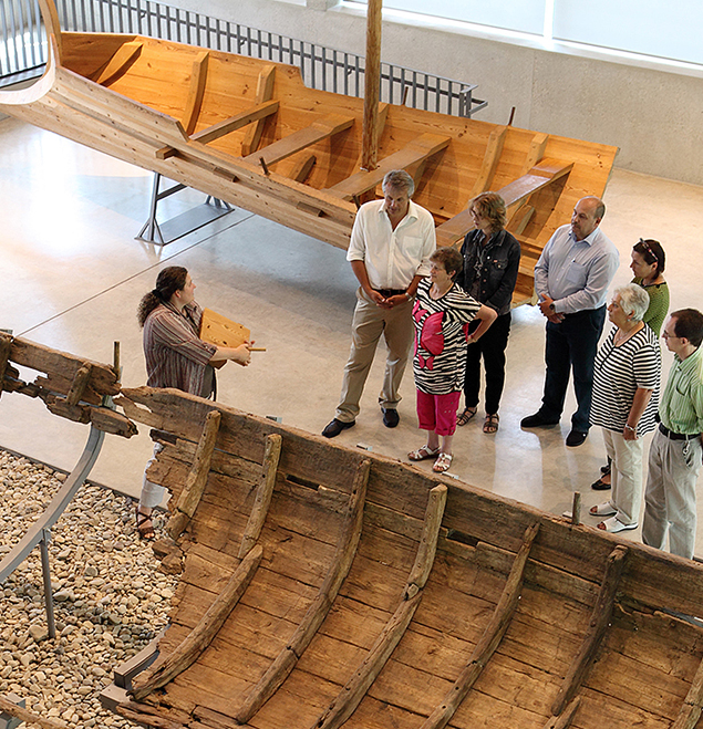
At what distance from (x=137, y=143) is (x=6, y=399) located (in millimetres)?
2512

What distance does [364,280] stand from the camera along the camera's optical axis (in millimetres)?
6509

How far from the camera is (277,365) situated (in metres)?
7.56

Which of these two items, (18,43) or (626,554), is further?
(18,43)

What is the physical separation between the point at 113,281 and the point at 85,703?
173 inches

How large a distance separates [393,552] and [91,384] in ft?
5.28

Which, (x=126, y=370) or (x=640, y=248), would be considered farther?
(x=126, y=370)

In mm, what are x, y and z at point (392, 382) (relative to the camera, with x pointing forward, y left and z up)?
(6885, -261, -113)

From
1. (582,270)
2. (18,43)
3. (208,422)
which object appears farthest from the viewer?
(18,43)

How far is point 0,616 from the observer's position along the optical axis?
17.8ft

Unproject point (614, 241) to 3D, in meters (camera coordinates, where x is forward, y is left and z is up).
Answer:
(9.22, -2.24, 1.05)

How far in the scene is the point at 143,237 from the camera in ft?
30.9

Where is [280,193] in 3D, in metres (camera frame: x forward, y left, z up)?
(7.84, 0.51, 1.24)

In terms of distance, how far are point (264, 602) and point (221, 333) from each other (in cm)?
175

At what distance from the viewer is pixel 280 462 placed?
483 cm

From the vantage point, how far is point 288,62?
13.0m

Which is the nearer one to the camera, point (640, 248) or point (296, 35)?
point (640, 248)

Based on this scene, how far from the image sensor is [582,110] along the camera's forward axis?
425 inches

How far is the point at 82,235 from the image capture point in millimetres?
9448

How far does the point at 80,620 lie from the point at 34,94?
17.7ft

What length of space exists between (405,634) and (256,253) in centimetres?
530

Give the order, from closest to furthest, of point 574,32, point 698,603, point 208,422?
point 698,603
point 208,422
point 574,32

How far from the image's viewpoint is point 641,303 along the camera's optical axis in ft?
16.9
